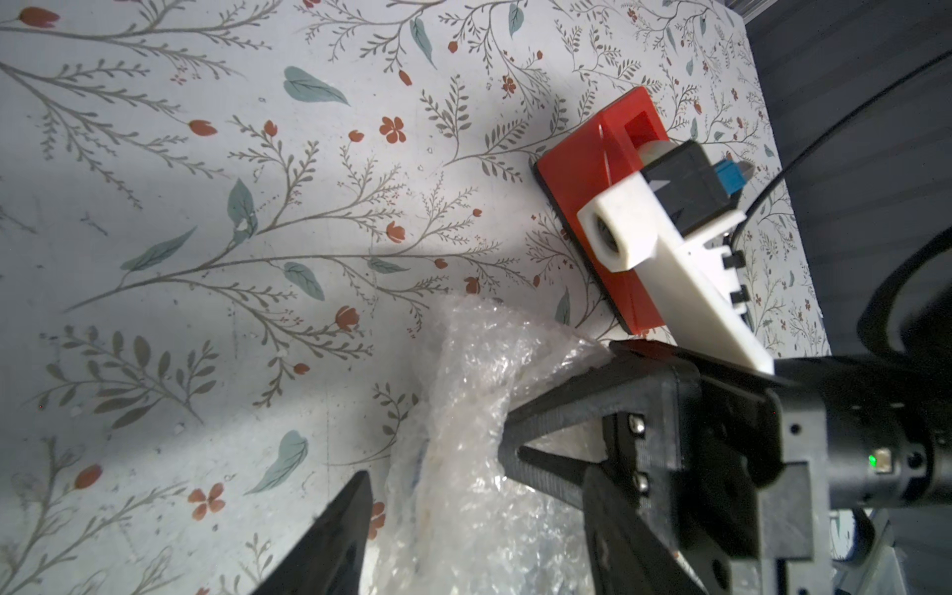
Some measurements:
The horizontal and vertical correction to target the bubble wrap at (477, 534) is 1 mm right and 47 mm down.
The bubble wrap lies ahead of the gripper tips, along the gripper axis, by 14 mm.
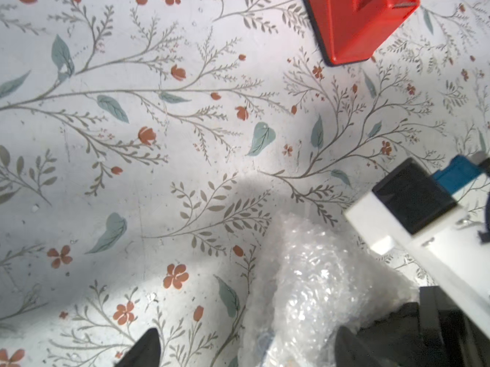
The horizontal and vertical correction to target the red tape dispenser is 95 mm right and 127 mm up.
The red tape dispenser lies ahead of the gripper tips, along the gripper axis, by 191 mm.
